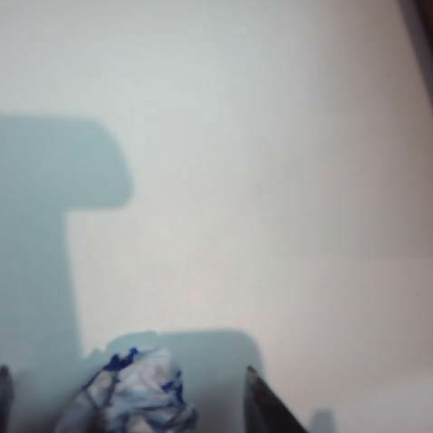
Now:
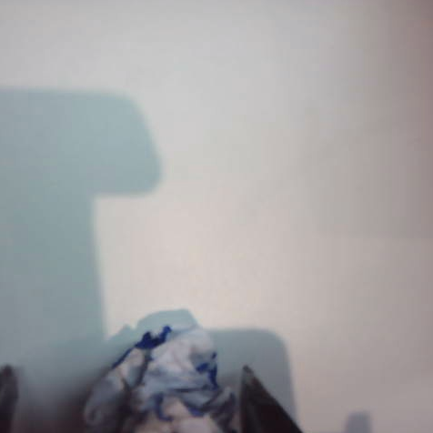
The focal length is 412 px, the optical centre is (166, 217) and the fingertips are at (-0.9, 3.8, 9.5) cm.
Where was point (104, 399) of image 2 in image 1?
[73, 421]
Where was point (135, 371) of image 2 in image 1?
[103, 393]
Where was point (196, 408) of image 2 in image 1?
[159, 425]
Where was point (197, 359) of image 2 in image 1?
[162, 379]
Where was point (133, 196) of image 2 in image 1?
[105, 213]
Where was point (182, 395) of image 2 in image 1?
[147, 413]
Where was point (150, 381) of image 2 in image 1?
[117, 402]
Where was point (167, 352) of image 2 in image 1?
[134, 373]
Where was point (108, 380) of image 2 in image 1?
[78, 402]
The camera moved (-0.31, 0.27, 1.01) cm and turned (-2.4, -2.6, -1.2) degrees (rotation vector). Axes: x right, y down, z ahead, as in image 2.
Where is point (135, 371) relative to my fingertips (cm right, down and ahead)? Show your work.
Match in image 1: (103, 393)
Lens distortion: too large to triangulate
Depth ≈ 9.8 cm
Right of the camera = (x − centre x) × depth ÷ focal length = (135 − 166) × 9.8 ÷ 412 = -0.7 cm
Down from the camera = (y − centre y) × depth ÷ focal length = (371 − 217) × 9.8 ÷ 412 = 3.7 cm
Offset = (right, down, depth) − fingertips = (-0.7, 3.7, 9.8) − (-0.9, 3.8, 9.5) = (0.2, -0.1, 0.3) cm
Is that point where the fingertips would close? yes
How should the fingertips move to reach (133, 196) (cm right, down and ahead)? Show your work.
Match in image 1: (105, 213)
Lens distortion: too large to triangulate
Depth ≈ 11.4 cm
Right of the camera = (x − centre x) × depth ÷ focal length = (133 − 166) × 11.4 ÷ 412 = -0.9 cm
Down from the camera = (y − centre y) × depth ÷ focal length = (196 − 217) × 11.4 ÷ 412 = -0.6 cm
Offset = (right, down, depth) − fingertips = (-0.9, -0.6, 11.4) − (-0.9, 3.8, 9.5) = (0.0, -4.4, 1.9) cm
Is that point where the fingertips would close? no
